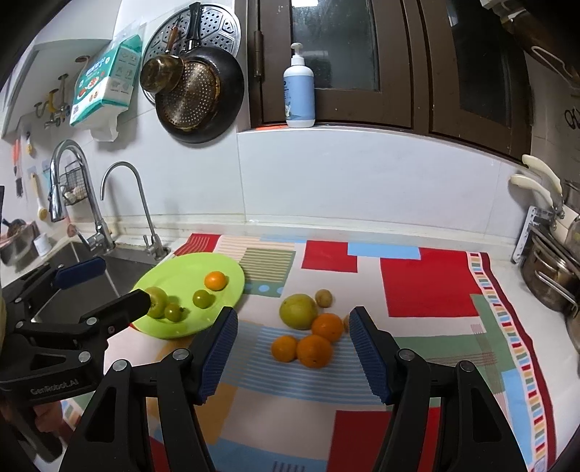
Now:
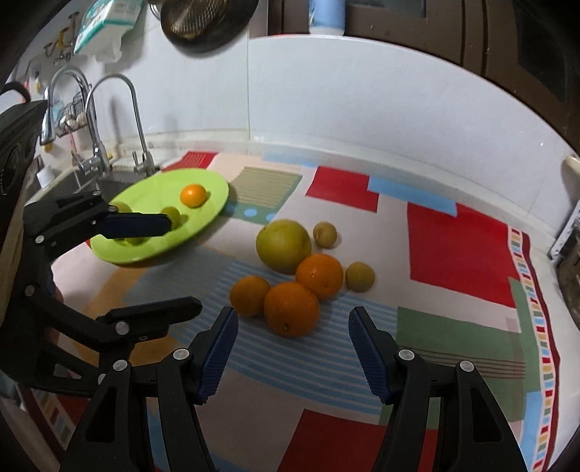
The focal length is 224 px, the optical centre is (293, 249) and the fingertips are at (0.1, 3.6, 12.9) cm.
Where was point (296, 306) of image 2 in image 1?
[318, 348]
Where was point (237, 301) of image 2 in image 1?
[278, 354]
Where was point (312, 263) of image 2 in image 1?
[321, 320]
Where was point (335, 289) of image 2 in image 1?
[339, 334]
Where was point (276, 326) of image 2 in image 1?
[307, 363]
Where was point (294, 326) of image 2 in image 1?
[319, 360]
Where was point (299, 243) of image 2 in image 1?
[310, 309]
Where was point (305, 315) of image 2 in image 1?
[325, 352]
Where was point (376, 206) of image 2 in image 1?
[356, 267]
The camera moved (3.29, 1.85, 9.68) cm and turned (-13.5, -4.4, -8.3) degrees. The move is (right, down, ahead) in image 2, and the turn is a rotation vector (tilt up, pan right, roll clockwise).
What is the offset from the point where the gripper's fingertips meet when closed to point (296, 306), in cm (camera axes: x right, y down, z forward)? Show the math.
Match in image 1: (318, 348)
Lens distortion: too large to triangulate
Depth: about 15.1 cm
Right of the camera = (x - centre x) * depth / focal length = (296 - 293) * 15.1 / 224 = 0.2 cm
Down from the camera = (y - centre y) * depth / focal length = (306 - 249) * 15.1 / 224 = 3.8 cm
Offset = (right, down, depth) - fingertips = (0.2, 3.8, 15.1) - (0.1, 3.6, 12.9) = (0.1, 0.2, 2.2) cm
Is that point where the fingertips would close? no
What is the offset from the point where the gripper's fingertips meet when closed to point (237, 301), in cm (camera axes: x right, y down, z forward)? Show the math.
Match in image 1: (278, 354)
Lens distortion: small
With the camera's turn undone = (278, 354) rotated by (13.5, 4.4, 8.3) degrees = (286, 293)
Shift in x = 286 - 237 = 49 px
Pixels from centre = 286 - 293 = -7 px
Depth = (focal length * move right - pixels from centre * move ahead) / shift = (224 * 3.29 - (-7) * 9.68) / 49 = (736.96 - (-67.76)) / 49 = 804.72 / 49 = 16.4 cm
Right of the camera = (x - centre x) * depth / focal length = (237 - 293) * 16.4 / 224 = -4.1 cm
Down from the camera = (y - centre y) * depth / focal length = (301 - 249) * 16.4 / 224 = 3.8 cm
Offset = (right, down, depth) - fingertips = (-4.1, 3.8, 16.4) - (0.1, 3.6, 12.9) = (-4.2, 0.2, 3.5) cm
Is that point where the fingertips would close? no
